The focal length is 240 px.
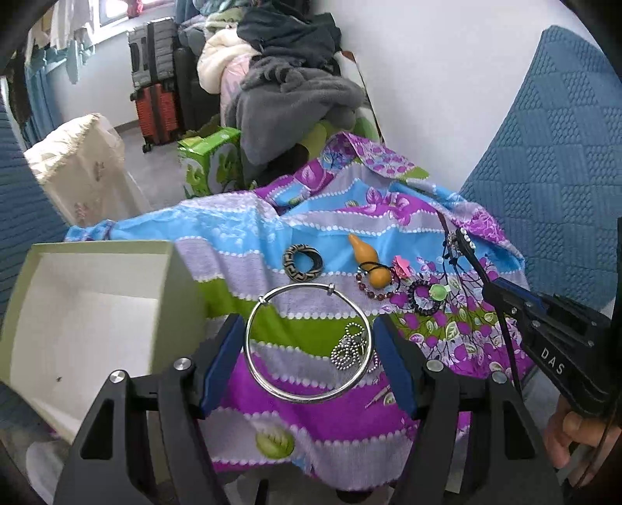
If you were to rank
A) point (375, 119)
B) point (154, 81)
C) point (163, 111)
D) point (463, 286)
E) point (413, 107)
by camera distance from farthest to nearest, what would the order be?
1. point (163, 111)
2. point (154, 81)
3. point (375, 119)
4. point (413, 107)
5. point (463, 286)

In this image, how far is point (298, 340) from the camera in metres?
0.232

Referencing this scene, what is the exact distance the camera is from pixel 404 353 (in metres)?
0.081

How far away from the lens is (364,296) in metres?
0.280

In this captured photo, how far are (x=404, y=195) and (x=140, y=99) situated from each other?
146.8cm

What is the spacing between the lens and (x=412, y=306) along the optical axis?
0.281m

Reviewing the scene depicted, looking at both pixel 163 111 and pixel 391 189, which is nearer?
pixel 391 189

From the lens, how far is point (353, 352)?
232 millimetres

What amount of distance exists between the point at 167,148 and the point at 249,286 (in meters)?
1.432

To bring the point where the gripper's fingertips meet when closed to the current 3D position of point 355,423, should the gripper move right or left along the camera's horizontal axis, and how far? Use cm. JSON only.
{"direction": "right", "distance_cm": 4.6}

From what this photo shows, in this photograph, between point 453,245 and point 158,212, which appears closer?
point 453,245

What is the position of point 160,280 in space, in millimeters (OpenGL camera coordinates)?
(-147, -24, -204)

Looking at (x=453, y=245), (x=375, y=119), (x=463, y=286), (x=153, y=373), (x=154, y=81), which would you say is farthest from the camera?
(x=154, y=81)

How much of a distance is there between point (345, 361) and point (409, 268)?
168mm

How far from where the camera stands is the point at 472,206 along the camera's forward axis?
0.345m

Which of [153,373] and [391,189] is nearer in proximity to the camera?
[153,373]

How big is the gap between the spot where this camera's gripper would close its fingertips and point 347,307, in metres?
0.147

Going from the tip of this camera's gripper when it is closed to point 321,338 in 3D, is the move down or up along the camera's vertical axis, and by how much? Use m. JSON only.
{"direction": "down", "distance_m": 0.052}

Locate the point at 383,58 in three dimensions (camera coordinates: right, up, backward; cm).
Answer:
(24.4, 64.0, -54.7)

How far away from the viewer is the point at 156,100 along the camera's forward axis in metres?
0.942

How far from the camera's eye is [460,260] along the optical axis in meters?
0.347

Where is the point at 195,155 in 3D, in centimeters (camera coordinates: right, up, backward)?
(-30.6, 27.4, -55.7)

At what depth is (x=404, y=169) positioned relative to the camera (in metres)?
0.485

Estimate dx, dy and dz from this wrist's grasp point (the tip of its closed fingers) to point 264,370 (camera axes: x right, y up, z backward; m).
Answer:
(-0.038, -0.065, -0.060)

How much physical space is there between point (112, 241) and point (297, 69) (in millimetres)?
579

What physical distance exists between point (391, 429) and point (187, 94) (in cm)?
147.9

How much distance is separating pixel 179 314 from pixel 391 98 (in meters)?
0.781
